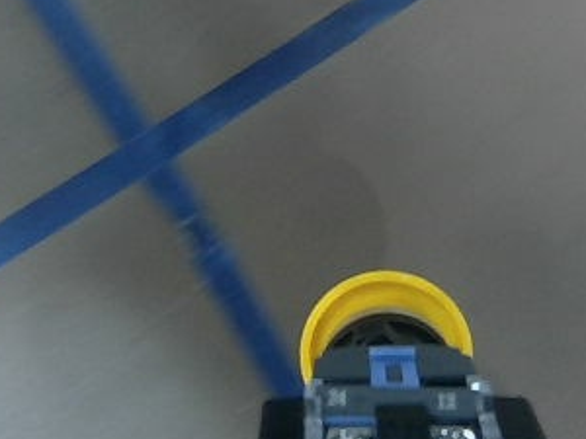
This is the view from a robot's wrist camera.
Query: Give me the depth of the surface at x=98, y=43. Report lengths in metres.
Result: About 0.248 m.
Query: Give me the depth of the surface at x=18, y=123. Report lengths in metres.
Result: About 0.245 m.
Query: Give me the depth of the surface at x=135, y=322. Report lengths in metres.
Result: About 0.255 m.
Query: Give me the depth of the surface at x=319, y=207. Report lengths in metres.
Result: About 0.265 m.
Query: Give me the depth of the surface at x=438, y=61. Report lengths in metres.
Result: About 0.271 m.
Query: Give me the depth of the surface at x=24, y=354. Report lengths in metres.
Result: About 0.248 m.
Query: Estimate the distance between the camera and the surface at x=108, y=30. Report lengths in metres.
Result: About 0.249 m.
